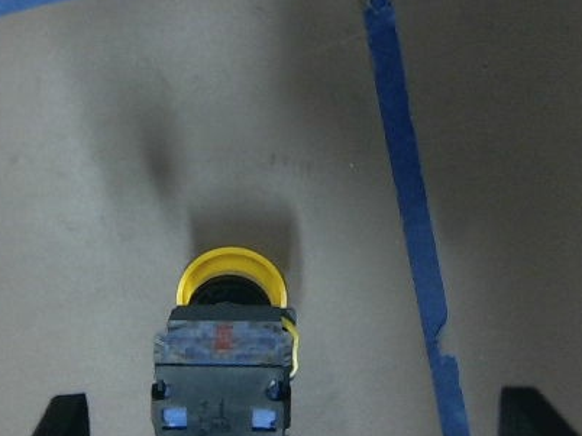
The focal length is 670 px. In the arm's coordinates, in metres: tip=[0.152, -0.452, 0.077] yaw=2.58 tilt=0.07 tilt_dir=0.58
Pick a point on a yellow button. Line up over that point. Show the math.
Yellow button: at (222, 358)
Spot straight below the gripper: (287, 383)
Offset right in the picture ≈ -0.017 m
Offset up in the picture ≈ 0.005 m
Picture right, in the arm's axes = (cos(yaw), sin(yaw)) = (cos(2.58), sin(2.58)) = (-0.846, 0.533)
Picture up, in the arm's axes = (-sin(yaw), cos(yaw)) = (-0.533, -0.846)
Move = offset right * picture right + offset up * picture up = -0.017 * (-0.846, 0.533) + 0.005 * (-0.533, -0.846) = (0.012, -0.013) m
New position = tip + move = (0.152, -0.452) + (0.012, -0.013) = (0.164, -0.465) m
Length of the move = sqrt(0.012^2 + (-0.013)^2) = 0.018 m
Lined up to begin with (within 0.02 m)? 0.018 < 0.02, so yes
